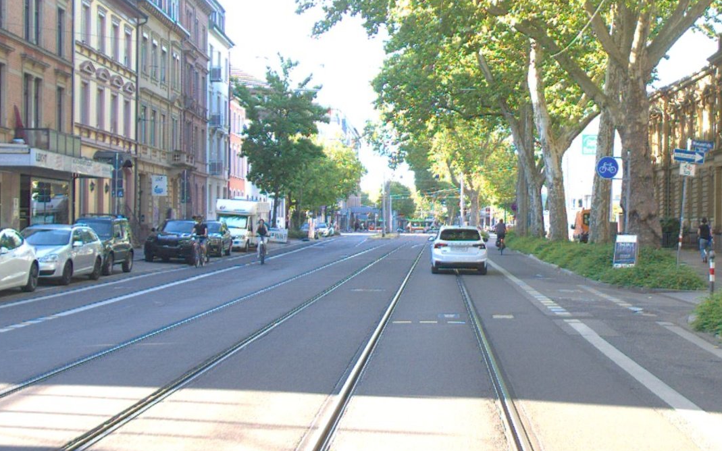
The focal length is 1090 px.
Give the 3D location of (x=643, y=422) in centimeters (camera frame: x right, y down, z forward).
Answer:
(221, 147, 836)

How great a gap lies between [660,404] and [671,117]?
67204 millimetres

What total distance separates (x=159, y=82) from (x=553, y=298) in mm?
47993

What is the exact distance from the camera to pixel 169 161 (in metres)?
68.9

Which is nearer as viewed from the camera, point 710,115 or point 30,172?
point 30,172

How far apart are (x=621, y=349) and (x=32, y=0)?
1465 inches

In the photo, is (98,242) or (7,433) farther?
(98,242)

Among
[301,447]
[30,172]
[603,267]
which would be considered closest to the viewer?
[301,447]

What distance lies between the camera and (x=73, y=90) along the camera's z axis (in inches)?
1986

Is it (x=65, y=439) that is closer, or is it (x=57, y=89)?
(x=65, y=439)

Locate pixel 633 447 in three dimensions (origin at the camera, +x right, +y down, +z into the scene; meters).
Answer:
(1.88, 1.46, 7.39)

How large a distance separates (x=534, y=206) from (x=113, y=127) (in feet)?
74.2

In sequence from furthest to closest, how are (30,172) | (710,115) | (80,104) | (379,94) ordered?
(379,94) > (710,115) > (80,104) > (30,172)

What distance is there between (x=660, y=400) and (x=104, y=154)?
154 ft

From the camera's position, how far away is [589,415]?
876cm

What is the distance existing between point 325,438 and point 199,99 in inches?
2860

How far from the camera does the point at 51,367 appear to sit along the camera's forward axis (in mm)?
11644

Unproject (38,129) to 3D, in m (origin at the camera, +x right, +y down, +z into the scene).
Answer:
(-12.31, -3.51, 43.25)

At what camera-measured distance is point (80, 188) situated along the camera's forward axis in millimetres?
51501

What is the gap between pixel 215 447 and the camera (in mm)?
7480

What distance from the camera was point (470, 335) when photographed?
581 inches

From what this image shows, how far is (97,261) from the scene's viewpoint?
31112 millimetres

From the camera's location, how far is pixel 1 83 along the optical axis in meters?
42.2
